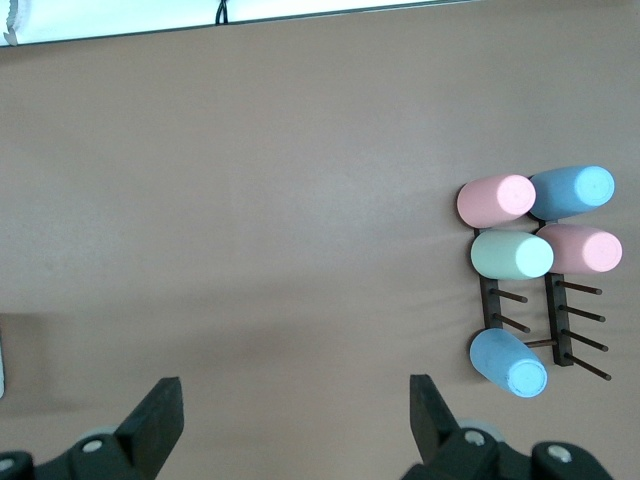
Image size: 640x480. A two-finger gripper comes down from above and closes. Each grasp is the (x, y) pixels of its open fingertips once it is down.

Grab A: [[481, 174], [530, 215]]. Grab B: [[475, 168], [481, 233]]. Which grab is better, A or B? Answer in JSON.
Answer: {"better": "A", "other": "slips"}

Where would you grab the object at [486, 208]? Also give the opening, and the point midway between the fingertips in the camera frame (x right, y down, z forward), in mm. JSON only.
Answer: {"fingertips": [[493, 169], [504, 229]], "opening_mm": 84, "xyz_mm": [241, -57, 524]}

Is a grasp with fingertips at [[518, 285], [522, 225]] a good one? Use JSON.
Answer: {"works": true}

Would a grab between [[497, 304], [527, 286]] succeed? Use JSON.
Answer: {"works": true}

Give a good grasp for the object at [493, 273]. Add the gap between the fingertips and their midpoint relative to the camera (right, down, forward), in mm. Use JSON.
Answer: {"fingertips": [[514, 286], [526, 225]], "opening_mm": 84, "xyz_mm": [270, 20, 524]}

